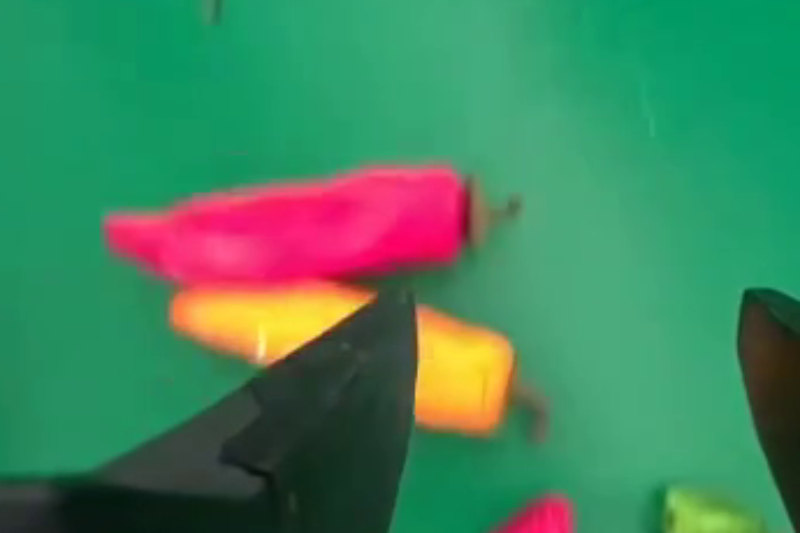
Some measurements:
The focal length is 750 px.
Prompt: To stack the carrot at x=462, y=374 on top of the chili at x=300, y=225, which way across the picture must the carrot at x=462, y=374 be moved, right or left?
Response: Left.

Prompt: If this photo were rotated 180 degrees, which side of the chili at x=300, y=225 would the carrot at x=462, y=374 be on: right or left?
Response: Left.

